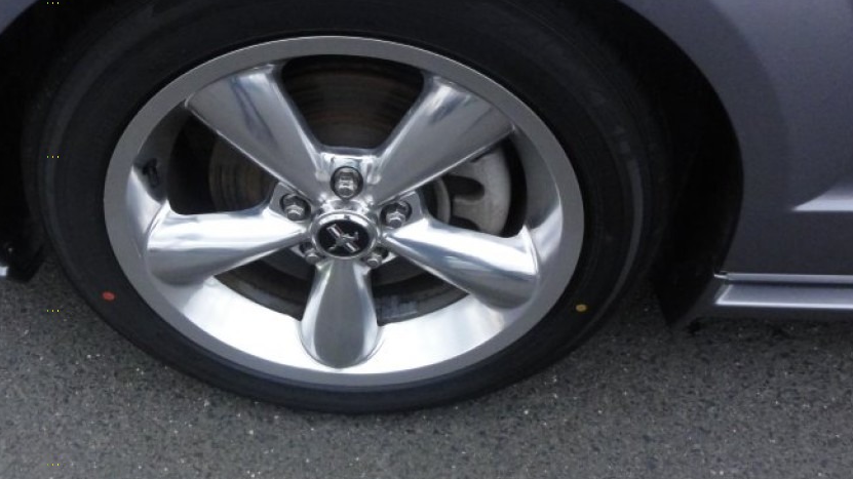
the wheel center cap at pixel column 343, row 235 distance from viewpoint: 64 inches
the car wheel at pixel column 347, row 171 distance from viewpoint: 62 inches
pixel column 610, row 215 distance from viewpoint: 60 inches
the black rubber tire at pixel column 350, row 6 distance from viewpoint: 55 inches
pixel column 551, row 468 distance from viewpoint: 67 inches
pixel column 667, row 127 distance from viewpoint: 60 inches
